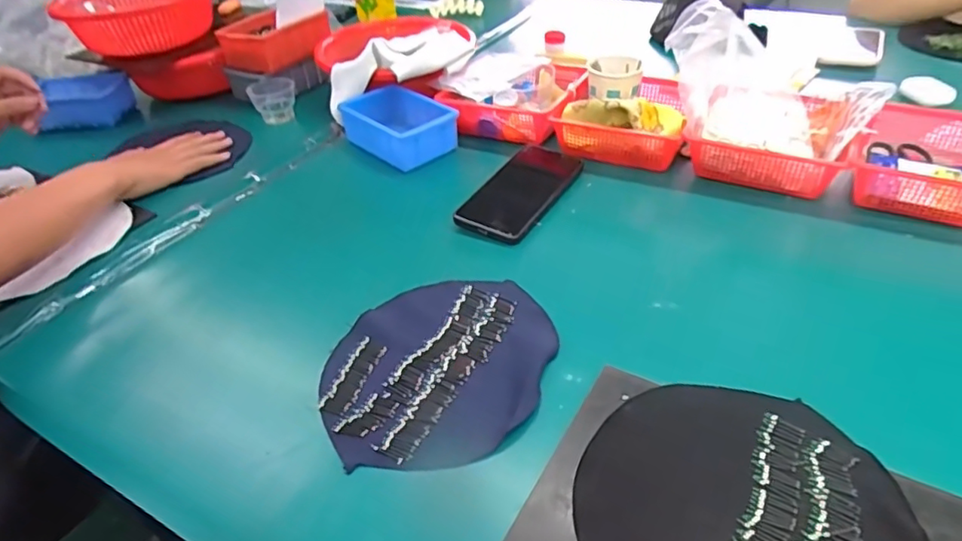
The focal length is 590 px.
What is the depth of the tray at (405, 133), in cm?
75.2
